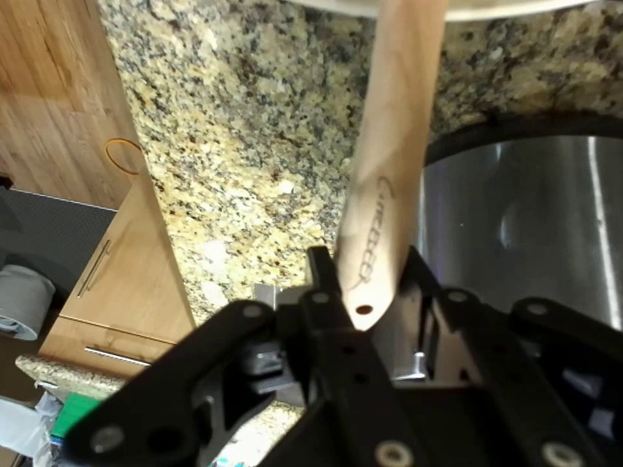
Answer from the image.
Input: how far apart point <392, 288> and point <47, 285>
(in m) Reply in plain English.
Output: ~3.38m
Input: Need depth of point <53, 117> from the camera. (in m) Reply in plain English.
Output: I'd estimate 1.73m.
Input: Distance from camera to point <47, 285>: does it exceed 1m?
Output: Yes.
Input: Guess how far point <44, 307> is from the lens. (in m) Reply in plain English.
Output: About 3.00m from the camera.
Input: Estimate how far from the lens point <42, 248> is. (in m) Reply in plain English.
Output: Its depth is about 2.65m.
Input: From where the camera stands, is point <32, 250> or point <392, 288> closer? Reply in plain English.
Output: Point <392, 288> is the nearer one.
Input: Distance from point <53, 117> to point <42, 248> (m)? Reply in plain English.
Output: My estimate is 1.21m.
